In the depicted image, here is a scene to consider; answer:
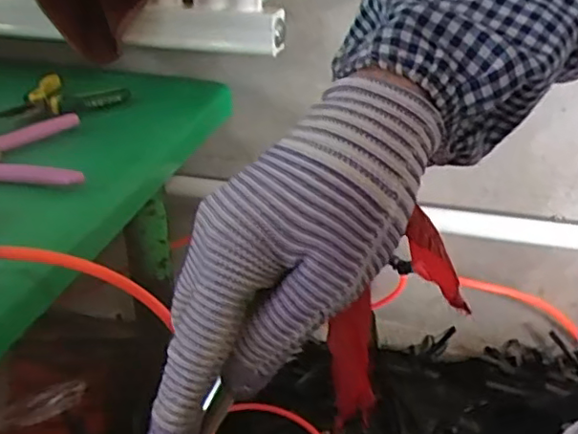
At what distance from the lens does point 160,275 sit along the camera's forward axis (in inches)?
31.36

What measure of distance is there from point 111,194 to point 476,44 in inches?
14.47

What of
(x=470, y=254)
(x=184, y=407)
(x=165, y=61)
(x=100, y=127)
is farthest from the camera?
(x=470, y=254)

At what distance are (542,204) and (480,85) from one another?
1.907 feet

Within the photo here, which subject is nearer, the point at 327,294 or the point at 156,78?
the point at 327,294

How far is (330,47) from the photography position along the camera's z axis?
0.74 metres

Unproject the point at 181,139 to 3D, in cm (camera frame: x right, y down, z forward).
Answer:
(-11.7, -8.4, 65.6)

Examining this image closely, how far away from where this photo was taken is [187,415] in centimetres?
22.6

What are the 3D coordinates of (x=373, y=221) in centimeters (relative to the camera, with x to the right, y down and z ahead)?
(3.1, 0.2, 22.6)

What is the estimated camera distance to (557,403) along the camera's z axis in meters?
0.79

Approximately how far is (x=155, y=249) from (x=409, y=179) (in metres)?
0.59

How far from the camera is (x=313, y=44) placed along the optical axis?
2.412ft

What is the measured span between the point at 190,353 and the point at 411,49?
0.481ft

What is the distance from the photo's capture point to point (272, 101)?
2.624 ft

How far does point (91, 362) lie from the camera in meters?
0.96

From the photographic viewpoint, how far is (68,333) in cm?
98.8

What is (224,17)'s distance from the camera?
0.67 metres

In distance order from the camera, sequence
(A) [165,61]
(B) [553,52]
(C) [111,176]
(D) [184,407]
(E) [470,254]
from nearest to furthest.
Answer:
(D) [184,407], (B) [553,52], (C) [111,176], (A) [165,61], (E) [470,254]

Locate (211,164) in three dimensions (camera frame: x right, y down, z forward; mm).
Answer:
(-109, -73, 853)

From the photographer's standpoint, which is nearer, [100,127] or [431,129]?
[431,129]

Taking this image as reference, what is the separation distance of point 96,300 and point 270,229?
0.83 meters

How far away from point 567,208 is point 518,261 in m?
0.10

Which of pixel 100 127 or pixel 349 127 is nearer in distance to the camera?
pixel 349 127
